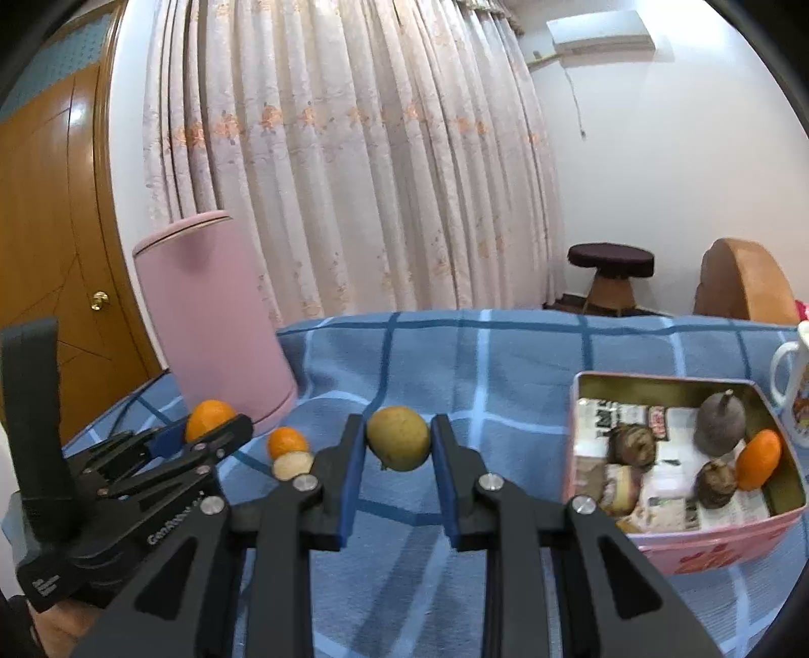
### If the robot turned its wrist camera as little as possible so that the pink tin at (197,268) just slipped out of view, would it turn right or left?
right

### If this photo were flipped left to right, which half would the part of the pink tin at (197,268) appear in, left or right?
right

